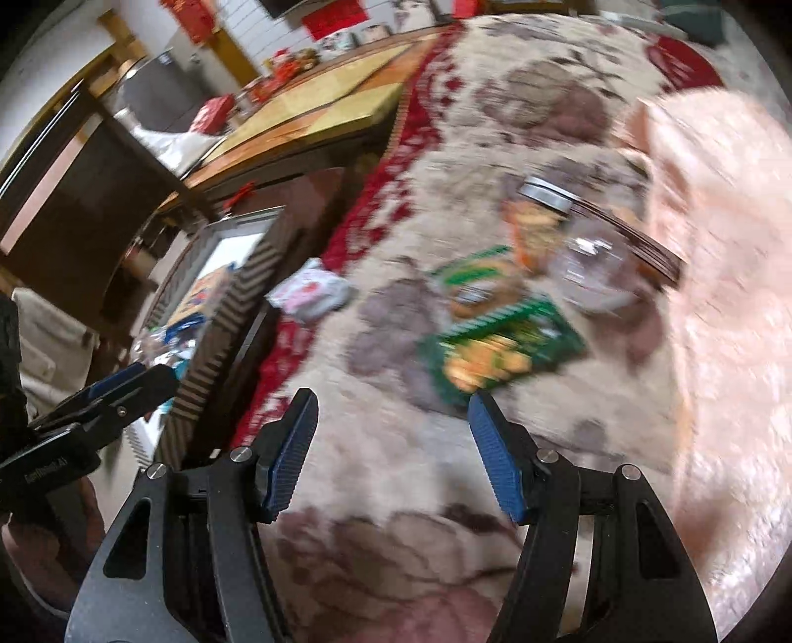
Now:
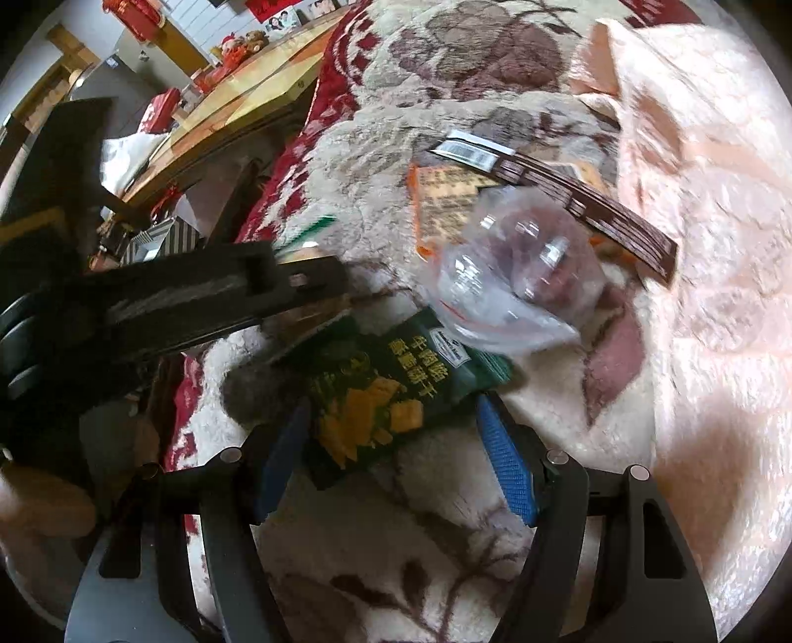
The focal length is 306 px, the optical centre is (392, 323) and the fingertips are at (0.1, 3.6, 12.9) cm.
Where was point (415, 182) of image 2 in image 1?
[509, 211]
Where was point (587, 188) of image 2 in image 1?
[626, 224]
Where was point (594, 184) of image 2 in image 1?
[630, 221]
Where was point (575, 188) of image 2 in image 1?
[618, 224]
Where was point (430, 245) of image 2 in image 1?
[528, 253]
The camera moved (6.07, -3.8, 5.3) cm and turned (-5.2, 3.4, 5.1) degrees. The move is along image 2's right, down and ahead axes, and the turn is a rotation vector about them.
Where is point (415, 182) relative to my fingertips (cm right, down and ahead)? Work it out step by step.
In image 1: (509, 211)
Lens distortion: too large to triangulate
Depth ≈ 15.1 cm
Right of the camera ≈ 1.2 cm
Down from the camera ≈ -7.6 cm
Offset = (right, down, depth) − fingertips = (1.2, -7.6, 15.1) − (0.1, 3.6, 12.9) = (1.1, -11.2, 2.2) cm
Between the fingers? no
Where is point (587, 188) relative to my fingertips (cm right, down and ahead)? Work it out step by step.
In image 1: (626, 224)
Lens distortion: too large to triangulate
Depth ≈ 11.5 cm
Right of the camera ≈ 9.4 cm
Down from the camera ≈ -6.6 cm
Offset = (right, down, depth) − fingertips = (9.4, -6.6, 11.5) − (0.1, 3.6, 12.9) = (9.3, -10.2, -1.4) cm
Between the fingers? no
